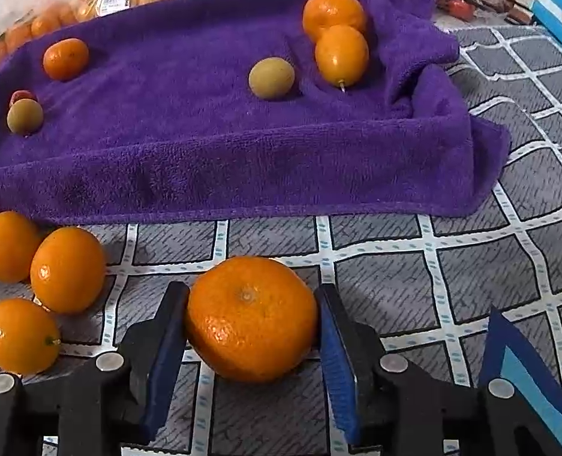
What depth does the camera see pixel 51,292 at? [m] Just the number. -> 0.120
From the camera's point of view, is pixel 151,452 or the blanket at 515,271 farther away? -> blanket at 515,271
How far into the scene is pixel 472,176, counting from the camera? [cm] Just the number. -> 13.5
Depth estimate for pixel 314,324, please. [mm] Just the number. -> 107
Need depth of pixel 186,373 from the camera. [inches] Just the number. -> 4.6
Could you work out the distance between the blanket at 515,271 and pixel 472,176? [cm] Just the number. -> 4.2
